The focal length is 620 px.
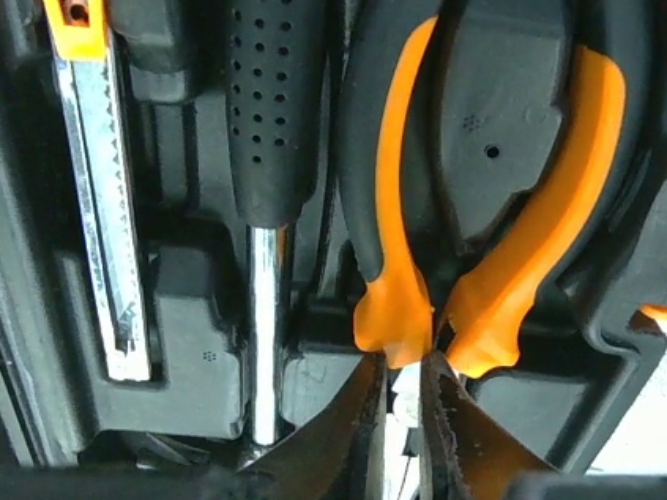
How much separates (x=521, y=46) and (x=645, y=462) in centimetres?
17.2

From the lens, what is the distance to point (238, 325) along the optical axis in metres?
0.160

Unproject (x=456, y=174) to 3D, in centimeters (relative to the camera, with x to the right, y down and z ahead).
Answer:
(2.6, -1.6, 13.1)

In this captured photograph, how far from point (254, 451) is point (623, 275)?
4.57 inches

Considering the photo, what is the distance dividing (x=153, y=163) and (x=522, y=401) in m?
0.110

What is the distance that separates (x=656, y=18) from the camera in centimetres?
11.0

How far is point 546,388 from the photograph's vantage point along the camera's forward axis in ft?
0.504

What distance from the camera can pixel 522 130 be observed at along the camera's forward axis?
0.124 m

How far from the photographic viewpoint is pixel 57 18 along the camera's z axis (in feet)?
0.365

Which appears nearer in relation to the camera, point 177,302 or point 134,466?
point 177,302

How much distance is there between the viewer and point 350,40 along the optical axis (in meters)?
0.120

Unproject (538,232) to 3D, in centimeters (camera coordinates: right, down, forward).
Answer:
(4.6, -0.4, 13.4)

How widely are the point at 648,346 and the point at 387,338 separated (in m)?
0.061

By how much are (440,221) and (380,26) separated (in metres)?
0.049

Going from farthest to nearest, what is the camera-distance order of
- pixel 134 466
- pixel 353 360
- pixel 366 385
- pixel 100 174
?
pixel 134 466 > pixel 353 360 > pixel 100 174 > pixel 366 385

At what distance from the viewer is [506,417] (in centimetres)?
16.2

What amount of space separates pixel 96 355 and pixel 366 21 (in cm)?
10.6

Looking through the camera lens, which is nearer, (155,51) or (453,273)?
(155,51)

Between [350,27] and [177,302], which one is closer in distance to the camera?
[350,27]

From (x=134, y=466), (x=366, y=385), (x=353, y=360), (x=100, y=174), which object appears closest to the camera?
(x=366, y=385)

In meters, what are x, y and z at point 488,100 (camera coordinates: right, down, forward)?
(0.031, -0.030, 0.122)

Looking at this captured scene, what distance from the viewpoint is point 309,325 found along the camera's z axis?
16.1 centimetres

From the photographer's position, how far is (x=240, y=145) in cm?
12.9
